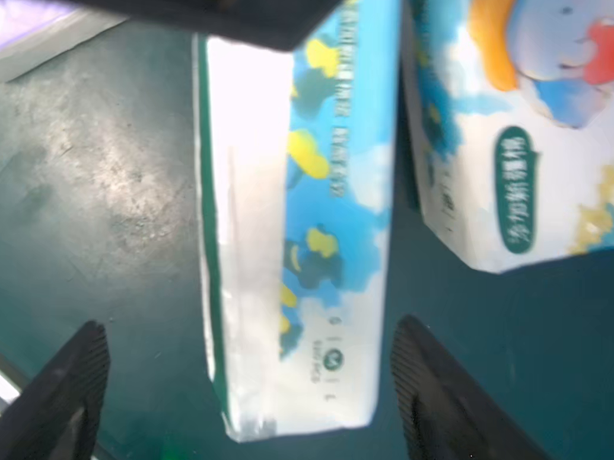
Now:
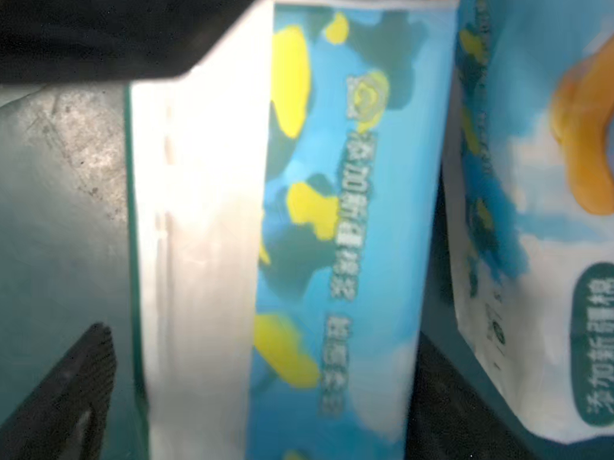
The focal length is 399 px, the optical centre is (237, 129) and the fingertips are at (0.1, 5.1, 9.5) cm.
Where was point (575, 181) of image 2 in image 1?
[487, 68]
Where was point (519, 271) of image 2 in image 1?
[457, 143]
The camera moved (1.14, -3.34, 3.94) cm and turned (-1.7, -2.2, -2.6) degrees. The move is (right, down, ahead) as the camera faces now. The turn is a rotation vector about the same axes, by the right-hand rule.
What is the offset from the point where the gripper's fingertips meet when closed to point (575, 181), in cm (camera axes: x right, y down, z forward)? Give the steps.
Match in image 1: (487, 68)
Lens distortion: small, but non-square pixels can throw off triangulation
Depth by eye ≈ 10.1 cm
Right of the camera = (x − centre x) × depth ÷ focal length = (575 − 237) × 10.1 ÷ 399 = 8.6 cm
Down from the camera = (y − centre y) × depth ÷ focal length = (181 − 129) × 10.1 ÷ 399 = 1.3 cm
From the fingertips = (right, down, depth) − fingertips = (8.6, 1.3, 10.1) − (0.1, 5.1, 9.5) = (8.5, -3.8, 0.6) cm
Would closing now pinch that exact spot? no
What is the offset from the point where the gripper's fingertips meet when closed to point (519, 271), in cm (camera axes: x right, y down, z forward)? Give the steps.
Match in image 1: (457, 143)
Lens distortion: small
Without the rotation = (457, 143) rotated by (1.7, 2.2, 2.6) degrees = (477, 142)
Shift in y = 142 − 271 = -129 px
Pixels from centre = 142 − 129 = 13 px
Depth = (focal length × move down − pixels from centre × move ahead) ÷ shift = (399 × (-3.34) − 13 × 3.94) ÷ (-129) = (-1332.66 − 51.22) ÷ (-129) = -1383.88 ÷ (-129) = 10.7 cm
Right of the camera ≈ 7.6 cm
Down from the camera ≈ 3.6 cm
From the fingertips = (right, down, depth) − fingertips = (7.6, 3.6, 10.7) − (0.1, 5.1, 9.5) = (7.5, -1.5, 1.2) cm
Would closing now pinch that exact spot? no
